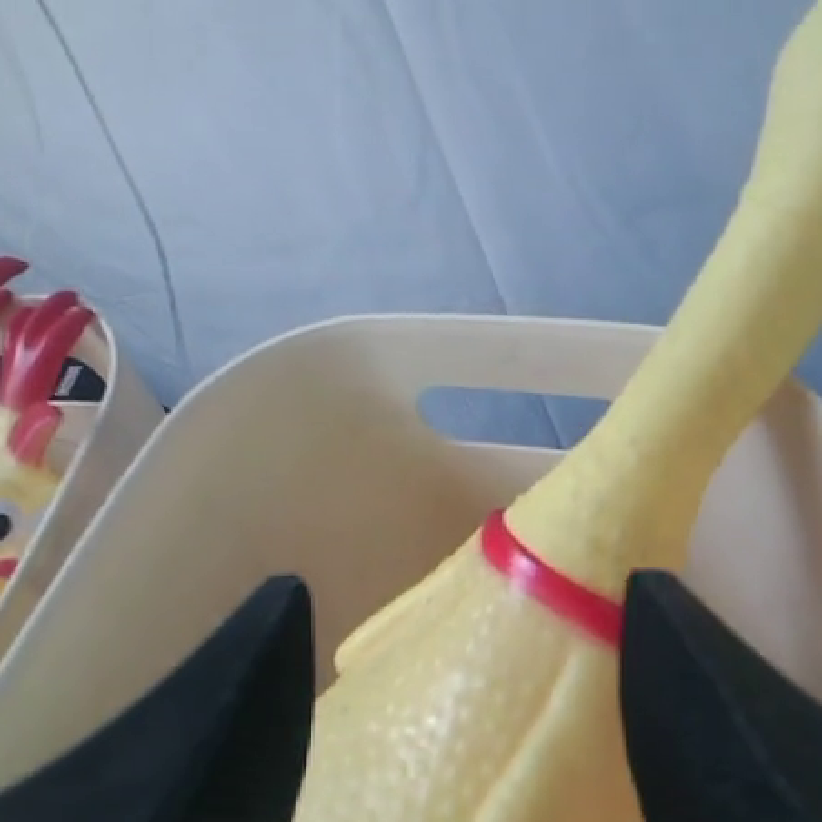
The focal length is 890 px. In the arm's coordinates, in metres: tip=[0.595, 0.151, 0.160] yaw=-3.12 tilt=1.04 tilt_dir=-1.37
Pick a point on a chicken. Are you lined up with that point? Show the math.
Chicken: pixel (466, 753)
Spot straight below the gripper: (542, 751)
Offset right in the image ≈ -0.013 m
Offset up in the image ≈ 0.000 m
Image right, in the arm's axes = (cos(yaw), sin(yaw)) = (cos(-3.12), sin(-3.12)) = (-1.000, -0.022)
Image up, in the arm's axes = (-sin(yaw), cos(yaw)) = (0.022, -1.000)
Move = offset right × image right + offset up × image up = -0.013 × (-1.000, -0.022) + 0.000 × (0.022, -1.000) = (0.013, 0.000) m
New position = tip + move = (0.595, 0.151) + (0.013, 0.000) = (0.608, 0.151) m
Distance to move = √(0.013² + 0.000²) = 0.013 m
Lined up (within 0.02 m)? 0.013 < 0.02, so yes
